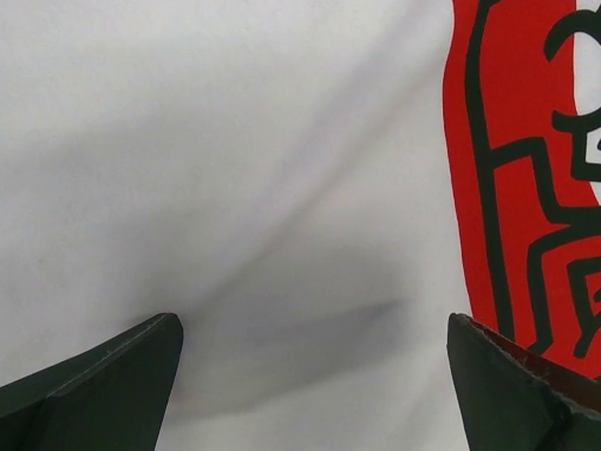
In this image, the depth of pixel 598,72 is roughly 0.17 meters.
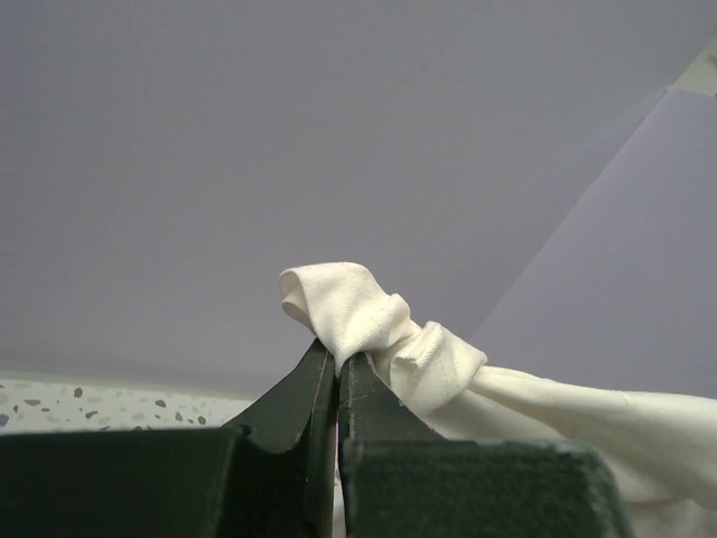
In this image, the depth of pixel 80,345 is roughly 0.70 meters.
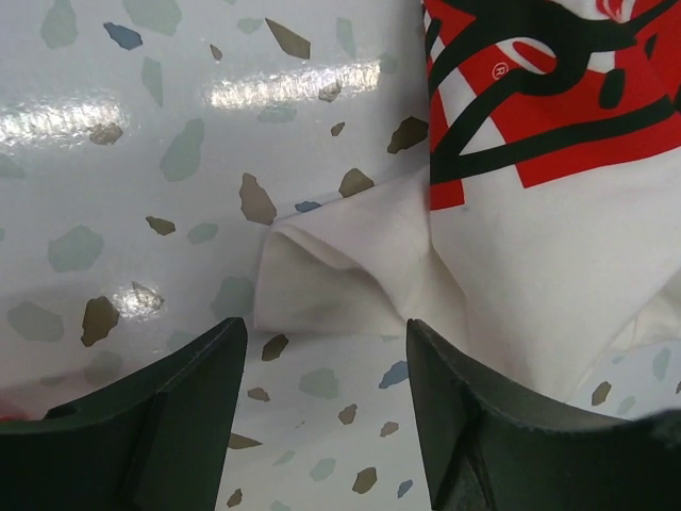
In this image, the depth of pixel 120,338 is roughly 0.16 meters.
